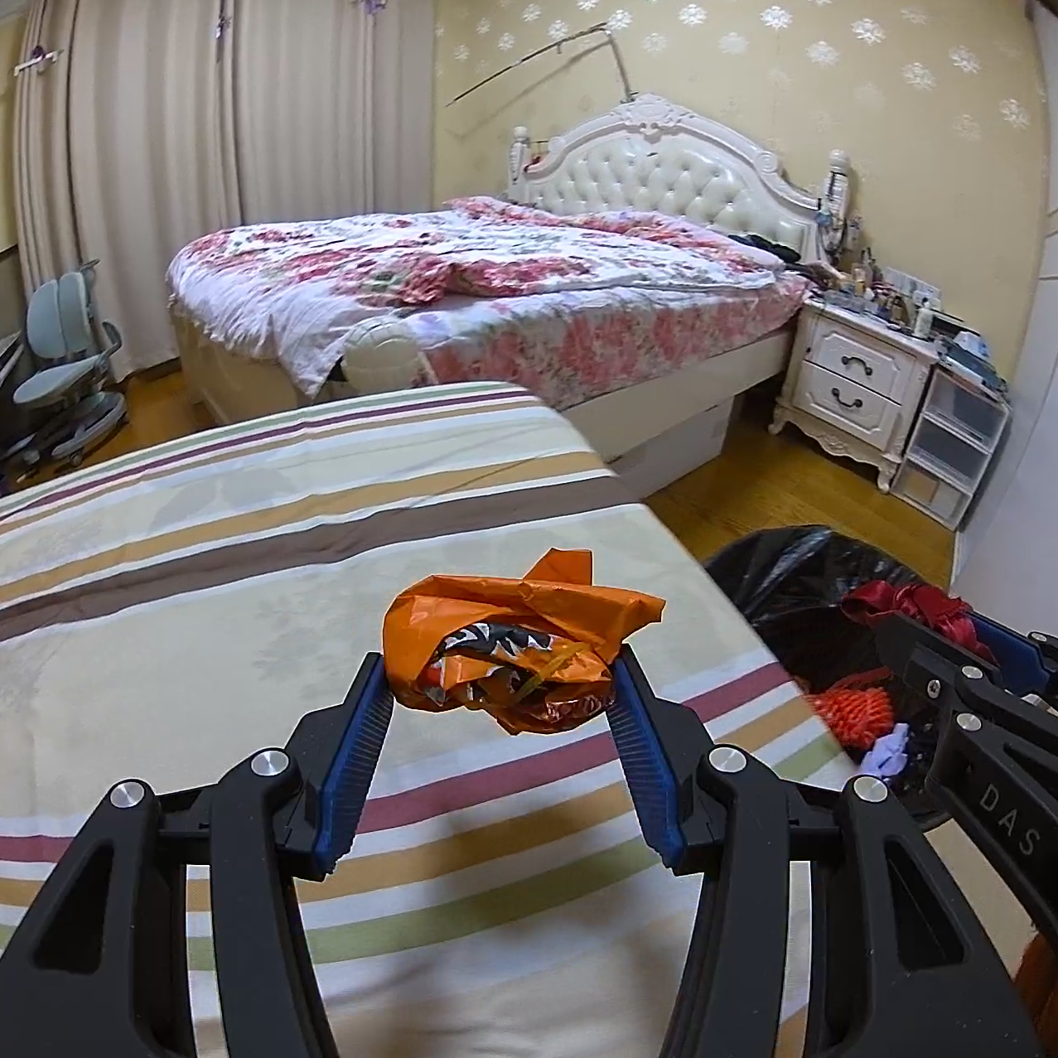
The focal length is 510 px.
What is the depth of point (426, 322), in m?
0.625
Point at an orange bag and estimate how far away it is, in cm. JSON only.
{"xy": [529, 648], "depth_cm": 10.3}
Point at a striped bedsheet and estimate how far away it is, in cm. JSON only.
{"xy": [151, 615], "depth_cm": 20.4}
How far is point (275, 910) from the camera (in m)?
0.046
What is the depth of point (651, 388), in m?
1.028
